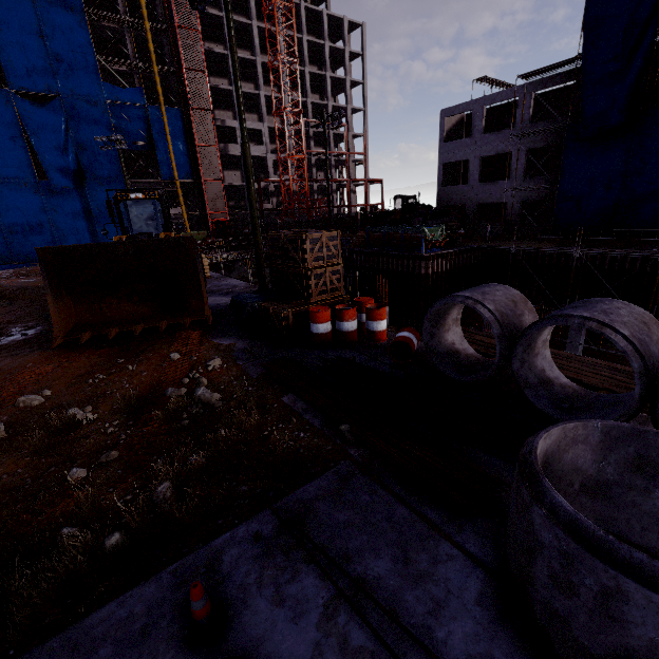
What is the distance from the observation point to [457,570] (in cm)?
316

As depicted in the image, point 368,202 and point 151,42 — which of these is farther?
point 368,202

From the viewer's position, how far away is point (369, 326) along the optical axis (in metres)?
8.54

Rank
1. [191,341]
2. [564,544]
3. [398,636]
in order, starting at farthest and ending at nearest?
[191,341], [398,636], [564,544]

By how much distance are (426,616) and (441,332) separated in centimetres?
504

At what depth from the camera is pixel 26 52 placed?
107ft

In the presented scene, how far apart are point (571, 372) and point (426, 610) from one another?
5942mm

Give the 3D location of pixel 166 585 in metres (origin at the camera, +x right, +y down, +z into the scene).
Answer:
(-1.54, 2.41, 3.20)

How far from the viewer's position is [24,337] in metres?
10.7

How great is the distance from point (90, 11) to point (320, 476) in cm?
5182

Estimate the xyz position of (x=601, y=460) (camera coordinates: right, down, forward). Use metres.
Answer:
(2.58, 1.25, 3.21)

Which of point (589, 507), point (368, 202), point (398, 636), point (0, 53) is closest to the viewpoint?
point (398, 636)

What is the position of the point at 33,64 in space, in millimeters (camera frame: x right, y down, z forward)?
(-28916, -25829, 32948)

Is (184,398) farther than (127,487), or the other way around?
(184,398)

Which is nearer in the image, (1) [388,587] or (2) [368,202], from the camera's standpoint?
(1) [388,587]

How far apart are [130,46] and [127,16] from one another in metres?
2.86

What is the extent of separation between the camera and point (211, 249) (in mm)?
41220

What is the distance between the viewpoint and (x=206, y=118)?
138 ft

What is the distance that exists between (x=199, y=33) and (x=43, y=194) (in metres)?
25.6

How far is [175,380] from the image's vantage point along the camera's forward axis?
7.32 m

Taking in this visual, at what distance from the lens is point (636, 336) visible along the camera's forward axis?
14.1 feet

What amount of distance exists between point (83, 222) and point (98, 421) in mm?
42202

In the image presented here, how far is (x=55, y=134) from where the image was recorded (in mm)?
34843
